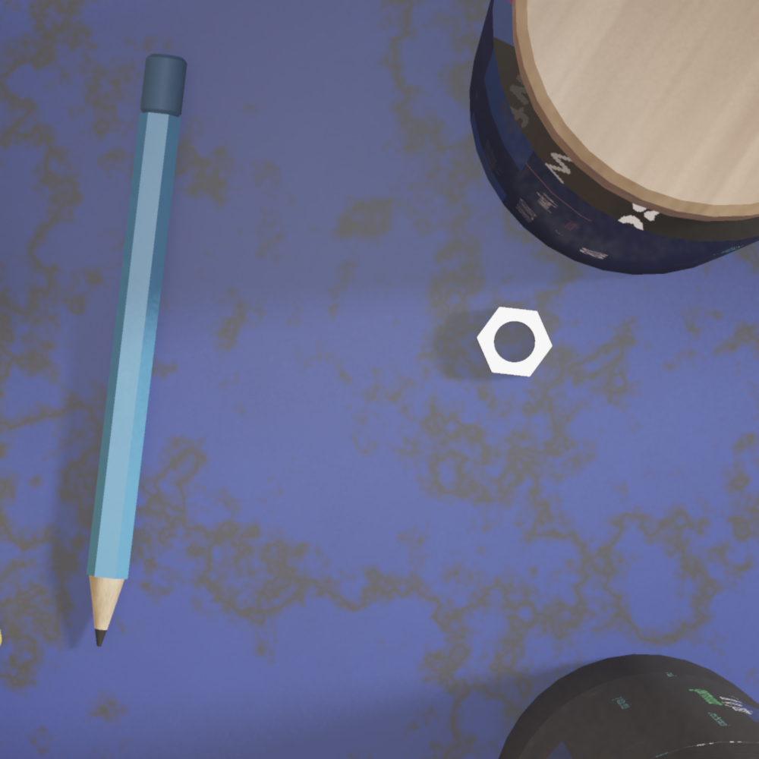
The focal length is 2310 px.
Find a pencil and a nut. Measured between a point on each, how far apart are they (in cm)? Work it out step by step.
Pencil: at (134, 333), depth: about 56.9 cm
Nut: at (534, 329), depth: about 57.0 cm
Difference across the image: about 9.8 cm
Depth difference = 57.0 - 56.9 = 0.1 cm
Total distance = sqrt(difference across the image^2 + depth difference^2) = sqrt(9.8^2 + 0.1^2) = 9.8 cm
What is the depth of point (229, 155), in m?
0.579
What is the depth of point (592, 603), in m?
0.578
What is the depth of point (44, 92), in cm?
57.9
